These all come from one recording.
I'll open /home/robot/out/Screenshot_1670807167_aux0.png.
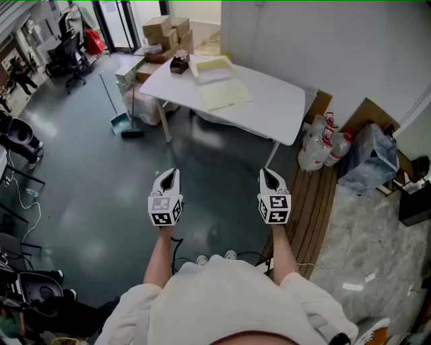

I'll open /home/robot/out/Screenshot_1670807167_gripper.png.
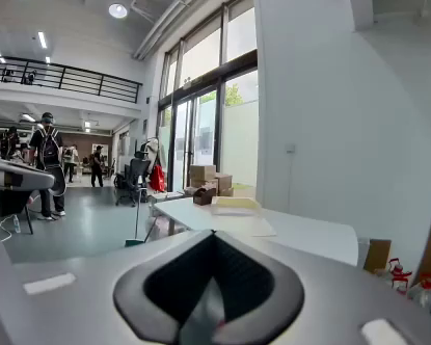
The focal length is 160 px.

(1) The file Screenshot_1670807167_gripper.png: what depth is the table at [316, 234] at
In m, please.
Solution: 0.65 m
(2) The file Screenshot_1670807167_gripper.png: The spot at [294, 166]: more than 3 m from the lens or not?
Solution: Nope
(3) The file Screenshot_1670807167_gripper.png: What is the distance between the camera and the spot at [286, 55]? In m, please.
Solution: 1.35 m
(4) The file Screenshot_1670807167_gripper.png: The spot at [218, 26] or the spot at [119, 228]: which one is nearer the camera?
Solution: The spot at [119, 228]
